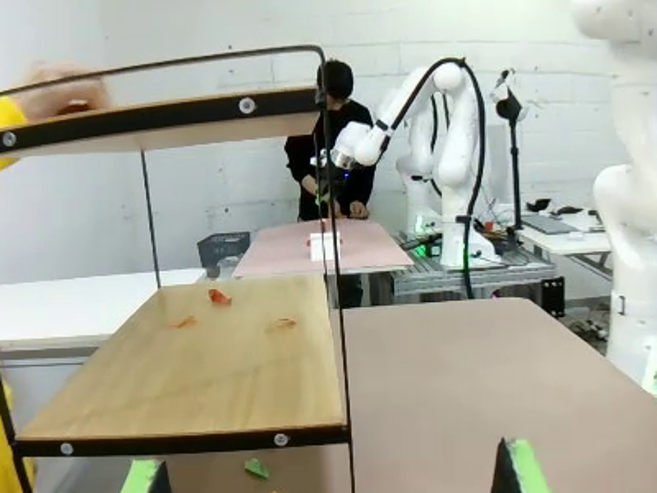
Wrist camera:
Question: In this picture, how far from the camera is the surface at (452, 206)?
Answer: The camera is 206.5 cm from the surface at (452, 206).

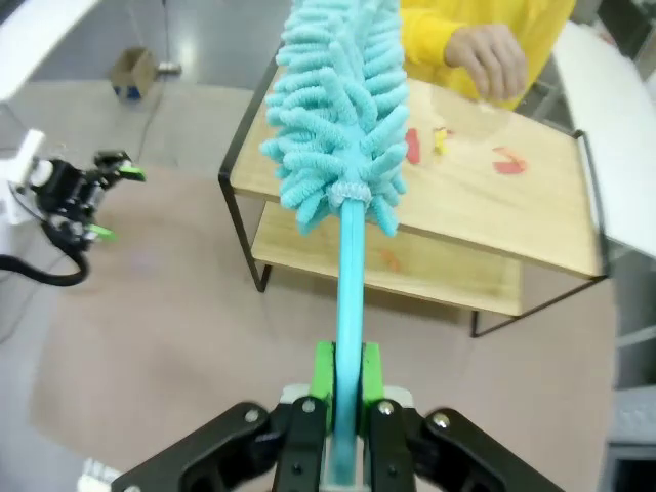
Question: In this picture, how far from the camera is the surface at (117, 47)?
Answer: The camera is 132.6 cm from the surface at (117, 47).

